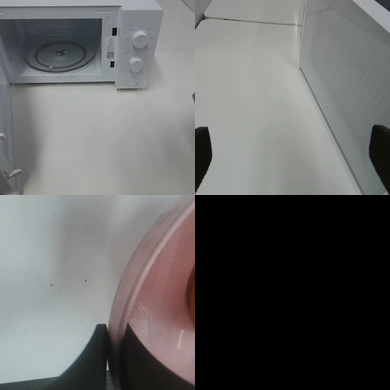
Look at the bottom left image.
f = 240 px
Which is the more faraway one, the spot at (60, 231) or the pink plate at (161, 317)? Answer: The spot at (60, 231)
Guess how far the spot at (46, 331) is from the lens. Roughly is fine. Answer: Approx. 0.21 meters
How far is the pink plate at (161, 317) from the spot at (29, 304)? Roughly is fine. Answer: Approx. 0.11 meters
